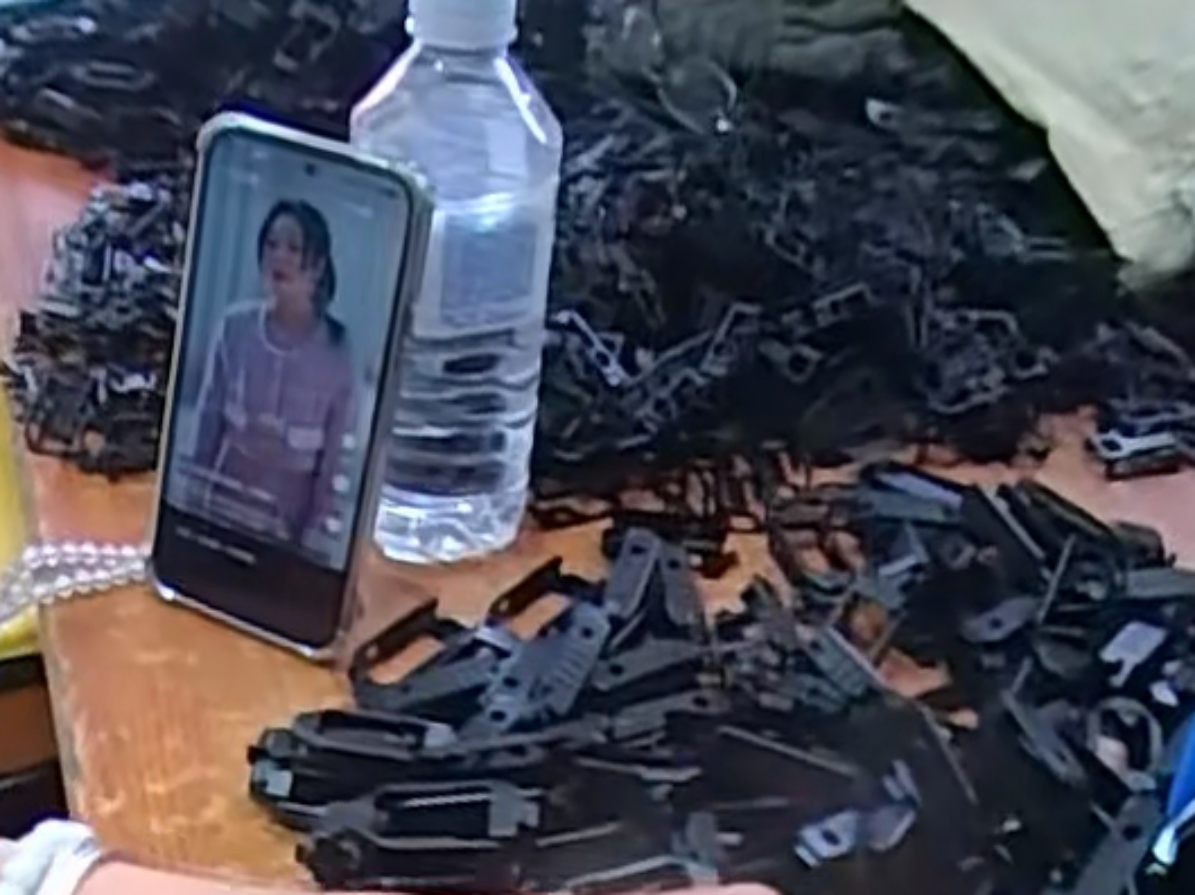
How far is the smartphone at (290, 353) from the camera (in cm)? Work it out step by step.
Edges: (321, 136), (259, 638)
Actual span across the line of sight ≈ 16.9 cm
Apparent span = √((321 − 259)² + (638 − 136)²) = 506 px
Focal length ≈ 1480 px
Depth = focal length × actual span / apparent span = 1480 × 16.9 / 506 = 49.4 cm
